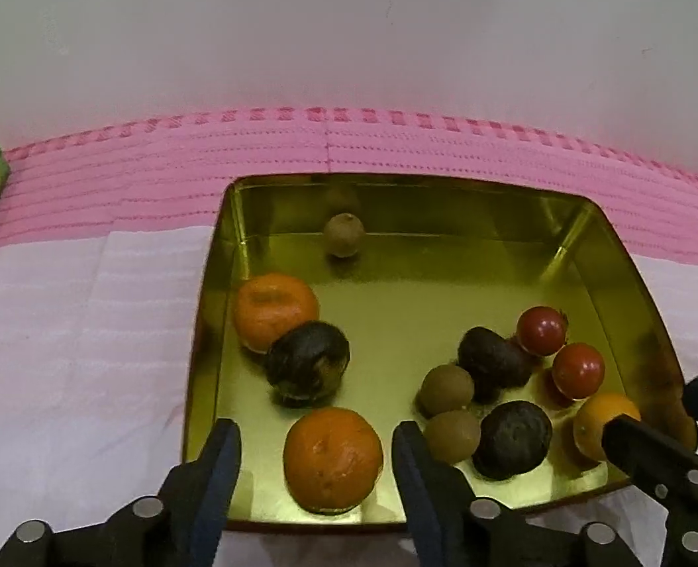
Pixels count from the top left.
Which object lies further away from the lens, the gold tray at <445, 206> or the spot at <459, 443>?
gold tray at <445, 206>
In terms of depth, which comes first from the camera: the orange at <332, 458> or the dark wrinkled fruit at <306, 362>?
orange
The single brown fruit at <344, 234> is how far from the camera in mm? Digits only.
233
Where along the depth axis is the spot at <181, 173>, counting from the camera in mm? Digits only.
294
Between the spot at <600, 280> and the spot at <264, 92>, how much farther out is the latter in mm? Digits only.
106
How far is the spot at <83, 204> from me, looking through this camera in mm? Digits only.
271
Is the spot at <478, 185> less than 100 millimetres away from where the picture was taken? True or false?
False.
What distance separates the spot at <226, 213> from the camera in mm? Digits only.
207
